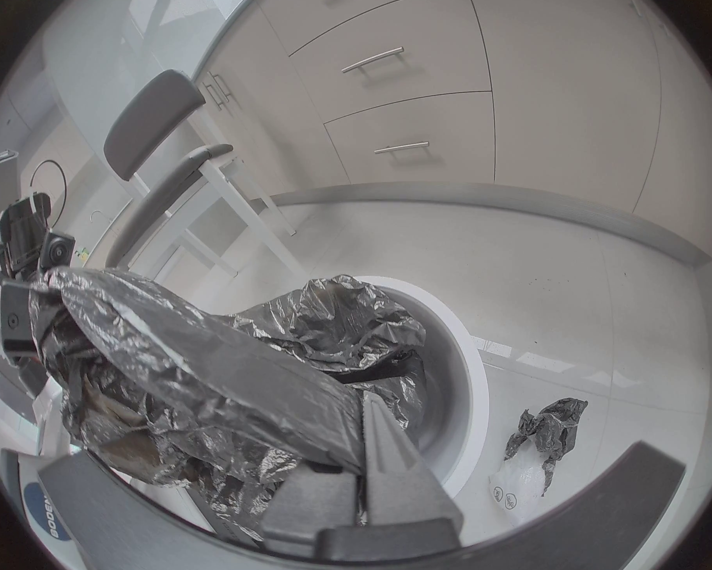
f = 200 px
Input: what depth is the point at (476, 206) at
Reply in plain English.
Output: The depth is 546 mm.
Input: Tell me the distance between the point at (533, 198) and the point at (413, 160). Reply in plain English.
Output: roughly 348 mm
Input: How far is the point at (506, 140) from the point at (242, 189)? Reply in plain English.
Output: I get 1246 mm.
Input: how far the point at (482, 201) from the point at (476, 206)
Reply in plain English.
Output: Best guess: 23 mm.
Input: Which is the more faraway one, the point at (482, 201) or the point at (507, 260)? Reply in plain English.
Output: The point at (482, 201) is the more distant one.
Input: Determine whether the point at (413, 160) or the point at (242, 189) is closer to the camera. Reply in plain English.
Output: The point at (413, 160), by the look of it.
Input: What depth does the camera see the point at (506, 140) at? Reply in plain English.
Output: The point at (506, 140) sits about 314 mm away.
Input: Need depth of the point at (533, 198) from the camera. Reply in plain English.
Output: 411 mm.
